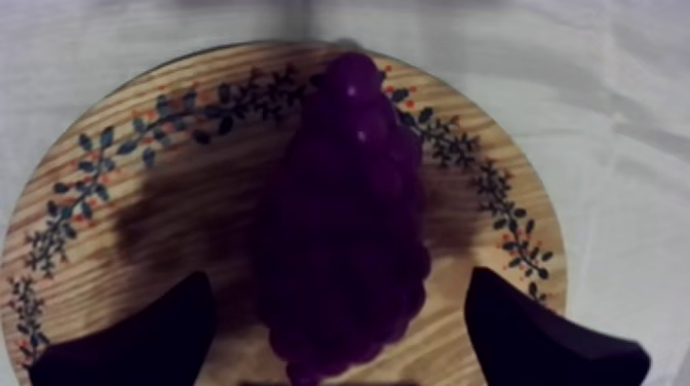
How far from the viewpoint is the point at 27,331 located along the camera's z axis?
5.39 inches

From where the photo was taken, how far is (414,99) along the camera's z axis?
15.2cm

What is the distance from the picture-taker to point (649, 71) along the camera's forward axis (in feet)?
0.592

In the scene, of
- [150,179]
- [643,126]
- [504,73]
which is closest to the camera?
[150,179]

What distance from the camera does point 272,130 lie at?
146 millimetres

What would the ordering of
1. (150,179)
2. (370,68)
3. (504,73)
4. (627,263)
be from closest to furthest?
(370,68) → (150,179) → (504,73) → (627,263)

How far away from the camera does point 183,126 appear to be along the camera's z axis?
13.8 cm

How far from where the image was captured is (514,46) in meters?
0.160

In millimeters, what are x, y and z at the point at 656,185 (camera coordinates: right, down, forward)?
(192, -6, 202)

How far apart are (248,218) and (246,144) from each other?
3.0 cm

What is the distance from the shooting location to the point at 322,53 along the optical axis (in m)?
0.141

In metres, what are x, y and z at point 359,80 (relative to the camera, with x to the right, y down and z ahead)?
(0.001, -0.034, 0.115)

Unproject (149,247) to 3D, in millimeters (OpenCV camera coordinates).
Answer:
(-86, 22, 148)

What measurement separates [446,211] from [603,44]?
125 mm

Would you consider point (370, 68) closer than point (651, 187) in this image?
Yes

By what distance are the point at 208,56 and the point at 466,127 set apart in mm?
105

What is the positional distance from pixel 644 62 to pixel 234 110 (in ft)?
0.722

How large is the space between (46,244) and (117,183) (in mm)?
48

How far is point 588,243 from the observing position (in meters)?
0.198

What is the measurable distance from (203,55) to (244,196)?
0.057 metres

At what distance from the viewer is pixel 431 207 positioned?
0.167 metres

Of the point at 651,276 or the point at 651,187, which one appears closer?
the point at 651,187

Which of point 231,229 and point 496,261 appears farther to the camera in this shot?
point 496,261
